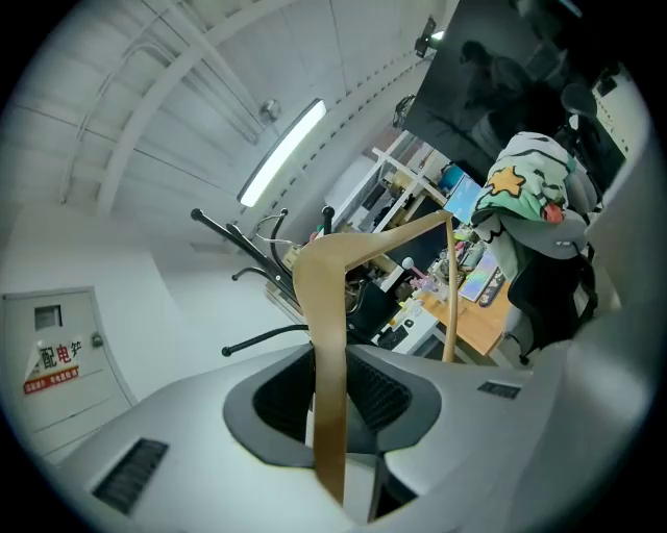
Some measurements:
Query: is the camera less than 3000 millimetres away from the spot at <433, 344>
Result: yep
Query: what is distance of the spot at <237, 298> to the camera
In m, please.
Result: 1.326 metres
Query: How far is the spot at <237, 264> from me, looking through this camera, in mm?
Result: 1821 millimetres
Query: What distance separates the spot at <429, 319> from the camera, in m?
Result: 0.961 metres
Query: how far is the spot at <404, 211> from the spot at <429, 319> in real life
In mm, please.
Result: 1124 millimetres
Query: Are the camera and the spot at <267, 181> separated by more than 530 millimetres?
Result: yep
